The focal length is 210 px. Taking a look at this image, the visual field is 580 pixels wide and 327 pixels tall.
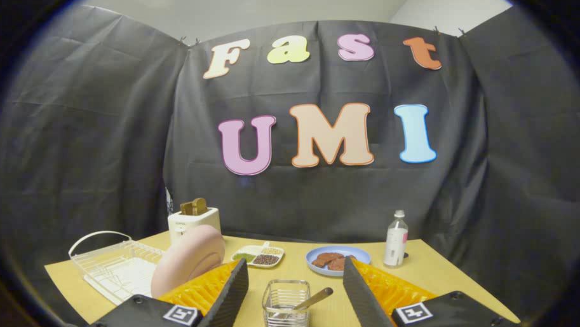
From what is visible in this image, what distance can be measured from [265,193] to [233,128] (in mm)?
418

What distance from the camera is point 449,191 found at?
68.7cm

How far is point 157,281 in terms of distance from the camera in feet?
0.589

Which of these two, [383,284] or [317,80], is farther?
[317,80]

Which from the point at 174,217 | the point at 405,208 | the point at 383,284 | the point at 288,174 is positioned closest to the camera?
the point at 383,284

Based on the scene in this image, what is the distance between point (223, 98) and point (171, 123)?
37.1 centimetres

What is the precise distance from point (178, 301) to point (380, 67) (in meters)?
1.121

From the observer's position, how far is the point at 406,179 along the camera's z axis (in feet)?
2.533

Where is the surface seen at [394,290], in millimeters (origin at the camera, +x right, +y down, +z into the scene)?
(56, 77, 81)

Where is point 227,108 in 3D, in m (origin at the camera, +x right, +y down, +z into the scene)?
(-0.341, -0.349, 1.071)

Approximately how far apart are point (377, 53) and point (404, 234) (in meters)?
0.975

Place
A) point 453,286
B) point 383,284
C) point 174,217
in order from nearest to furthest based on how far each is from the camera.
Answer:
point 383,284
point 453,286
point 174,217

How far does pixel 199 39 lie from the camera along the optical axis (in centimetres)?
123.5

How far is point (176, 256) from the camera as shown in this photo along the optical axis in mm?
218

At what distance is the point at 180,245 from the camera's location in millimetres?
234

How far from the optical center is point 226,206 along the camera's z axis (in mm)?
1011

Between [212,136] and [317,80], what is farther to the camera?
[212,136]

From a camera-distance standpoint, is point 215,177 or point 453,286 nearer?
point 453,286

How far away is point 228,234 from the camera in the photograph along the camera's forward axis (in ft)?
3.272

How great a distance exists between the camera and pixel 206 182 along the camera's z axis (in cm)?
104.8

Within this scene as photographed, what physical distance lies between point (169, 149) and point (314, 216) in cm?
91.8

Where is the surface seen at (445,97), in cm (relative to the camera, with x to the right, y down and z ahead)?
(72.3, -38.7, 73.3)

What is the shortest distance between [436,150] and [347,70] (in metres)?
0.600
